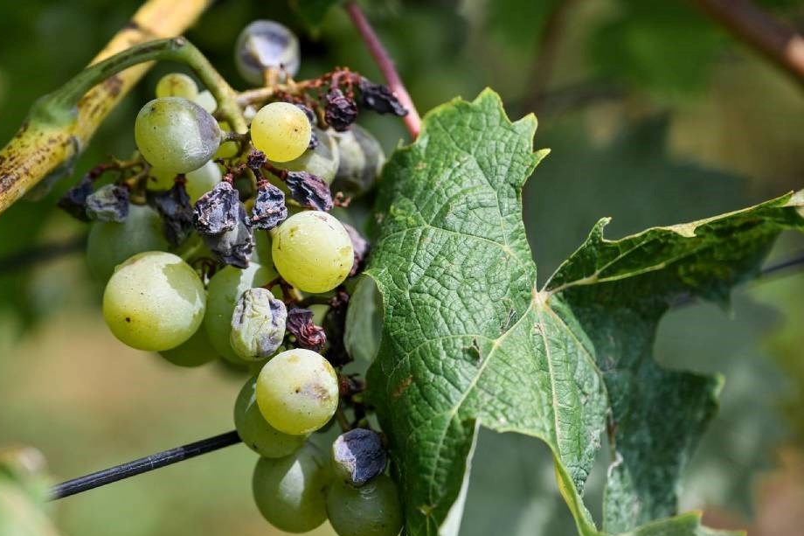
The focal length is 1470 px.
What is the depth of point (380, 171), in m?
0.235
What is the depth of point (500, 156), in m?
0.220
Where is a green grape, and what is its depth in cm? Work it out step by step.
Pixel: (154, 301)
Edge pixels: (105, 316), (202, 288)
Apparent size = sqrt((202 - 105)**2 + (316 - 288)**2) = 101 px
Actual size ~ 1.4 cm
Distance from the camera = focal length * actual size / apparent size = 1470 * 1.4 / 101 = 20.4 cm
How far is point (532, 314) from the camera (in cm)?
21.5
